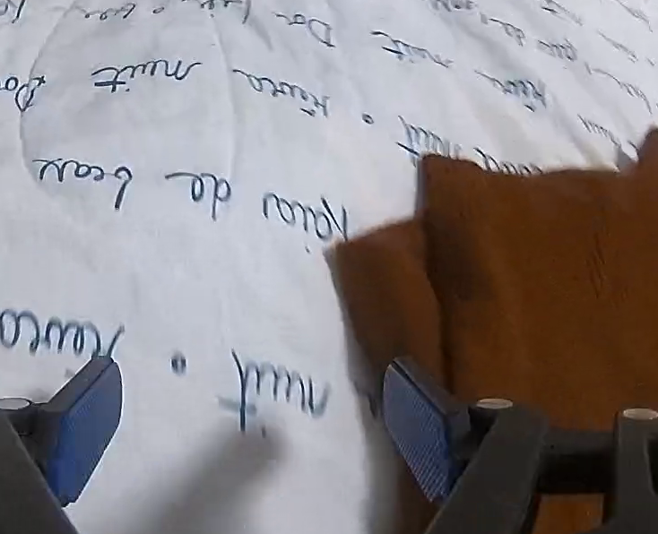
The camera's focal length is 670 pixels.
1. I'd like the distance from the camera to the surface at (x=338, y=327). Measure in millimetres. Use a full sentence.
From the lens, the surface at (x=338, y=327) is about 221 millimetres away.
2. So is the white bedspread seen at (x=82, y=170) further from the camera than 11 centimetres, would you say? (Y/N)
Y
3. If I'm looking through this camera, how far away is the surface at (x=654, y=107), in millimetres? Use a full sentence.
The camera is separated from the surface at (x=654, y=107) by 412 millimetres.
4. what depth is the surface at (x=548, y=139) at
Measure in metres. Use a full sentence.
The distance from the camera to the surface at (x=548, y=139) is 0.331 metres.
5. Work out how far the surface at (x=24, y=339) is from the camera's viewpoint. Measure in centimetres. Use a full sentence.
The range from the camera to the surface at (x=24, y=339) is 17.8 centimetres.
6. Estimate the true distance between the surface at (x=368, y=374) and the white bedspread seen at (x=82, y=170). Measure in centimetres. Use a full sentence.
The estimated distance from the white bedspread seen at (x=82, y=170) to the surface at (x=368, y=374) is 11.8 centimetres.
